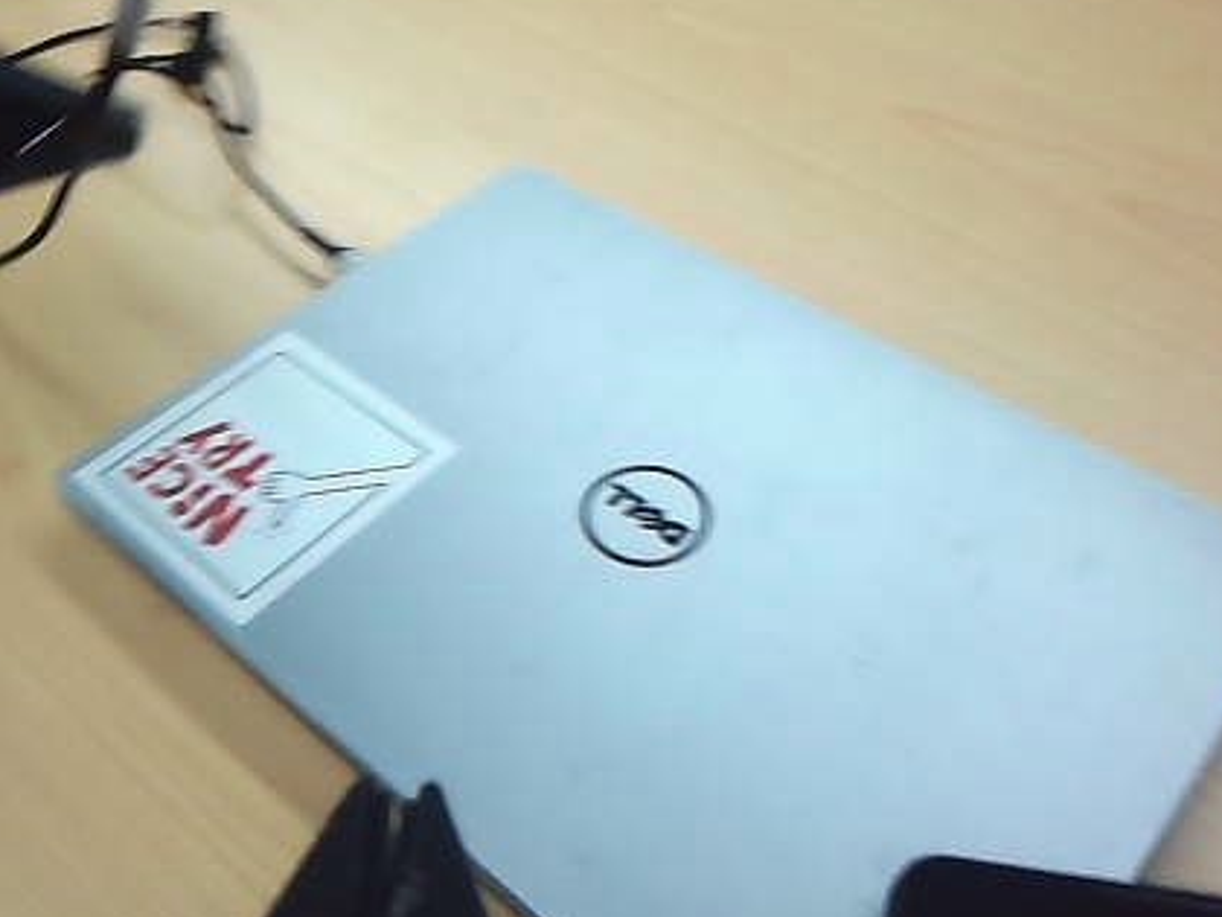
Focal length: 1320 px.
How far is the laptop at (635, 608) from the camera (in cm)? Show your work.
True size: about 31.9 cm
Edge pixels: (196, 379), (1135, 868)
Size in pixels = sqrt((1135 - 196)^2 + (868 - 379)^2) = 1059 px
Distance = focal length * true size / size in pixels = 1320 * 31.9 / 1059 = 39.8 cm
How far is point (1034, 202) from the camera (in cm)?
55.3
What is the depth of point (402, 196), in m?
0.575
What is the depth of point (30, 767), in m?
0.380
